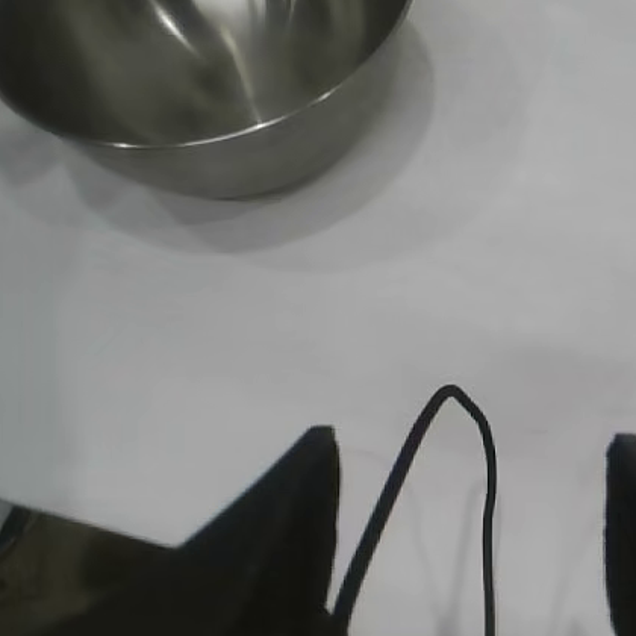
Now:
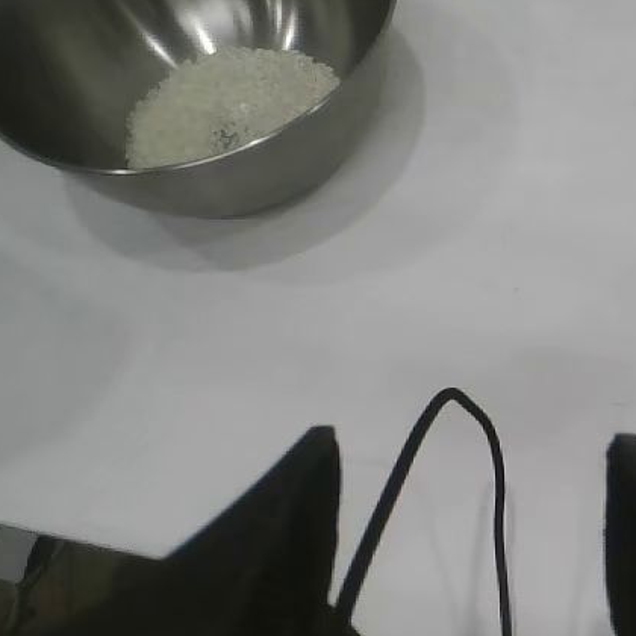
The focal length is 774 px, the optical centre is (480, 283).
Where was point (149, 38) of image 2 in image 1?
[161, 13]
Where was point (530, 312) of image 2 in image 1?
[529, 313]
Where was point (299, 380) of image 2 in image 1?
[292, 367]
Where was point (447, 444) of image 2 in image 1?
[440, 440]
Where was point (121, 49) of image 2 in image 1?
[132, 22]
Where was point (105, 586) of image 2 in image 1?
[83, 564]
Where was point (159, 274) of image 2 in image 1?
[157, 252]
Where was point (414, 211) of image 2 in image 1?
[418, 204]
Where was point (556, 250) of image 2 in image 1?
[559, 253]
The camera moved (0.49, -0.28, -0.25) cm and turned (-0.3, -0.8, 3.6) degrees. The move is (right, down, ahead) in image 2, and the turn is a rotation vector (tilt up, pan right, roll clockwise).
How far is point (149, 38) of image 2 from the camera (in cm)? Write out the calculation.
Same point in image 1: (161, 13)
Lens distortion: small
Corrected for the turn = (161, 13) rotated by (0.3, 0.8, -3.6) degrees = (157, 30)
Parallax in x = 157 − 149 = 8 px, too small to triangulate
Depth by eye ≈ 41.9 cm
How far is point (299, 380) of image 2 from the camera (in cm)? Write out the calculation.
Same point in image 1: (292, 367)
Lens distortion: small
Corrected for the turn = (292, 367) rotated by (0.3, 0.8, -3.6) degrees = (309, 374)
Parallax in x = 309 − 299 = 10 px
Pixels from centre = 309 − 480 = -171 px
Depth = (focal length × move right − pixels from centre × move ahead) / parallax = (774 × 0.49 − (-171) × (-0.25)) / 10 = (379.26 − 42.75) / 10 = 336.51 / 10 = 33.7 cm
